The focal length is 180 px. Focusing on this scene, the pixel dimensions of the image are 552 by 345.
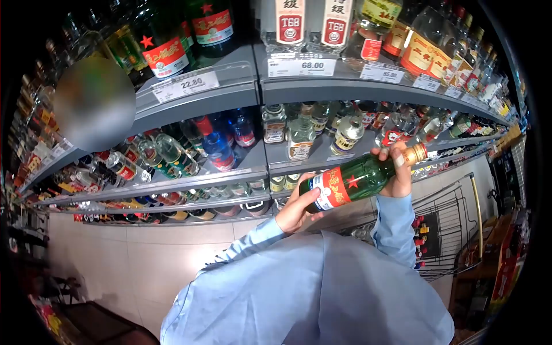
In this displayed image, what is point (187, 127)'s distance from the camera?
0.442 meters

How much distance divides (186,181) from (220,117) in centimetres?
27.4

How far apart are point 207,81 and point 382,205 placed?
352 mm

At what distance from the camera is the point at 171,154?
50.1cm

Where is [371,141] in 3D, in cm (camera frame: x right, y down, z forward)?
(39.9, -10.9, 57.9)

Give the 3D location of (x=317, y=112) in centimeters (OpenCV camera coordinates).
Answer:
(14.8, -16.7, 47.7)

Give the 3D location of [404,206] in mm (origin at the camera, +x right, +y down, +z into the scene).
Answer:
(231, 60, 226)

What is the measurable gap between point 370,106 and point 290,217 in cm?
43.8

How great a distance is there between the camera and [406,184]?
0.703 ft

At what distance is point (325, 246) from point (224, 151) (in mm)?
333

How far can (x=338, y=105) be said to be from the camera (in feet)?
1.571

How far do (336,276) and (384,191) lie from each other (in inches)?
6.57

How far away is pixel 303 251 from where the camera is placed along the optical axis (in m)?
0.239

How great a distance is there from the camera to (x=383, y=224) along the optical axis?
0.273 meters

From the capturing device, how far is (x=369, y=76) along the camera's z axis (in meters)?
0.230

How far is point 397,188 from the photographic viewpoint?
0.740 ft

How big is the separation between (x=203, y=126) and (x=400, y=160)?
38.1 cm

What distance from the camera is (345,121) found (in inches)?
17.74
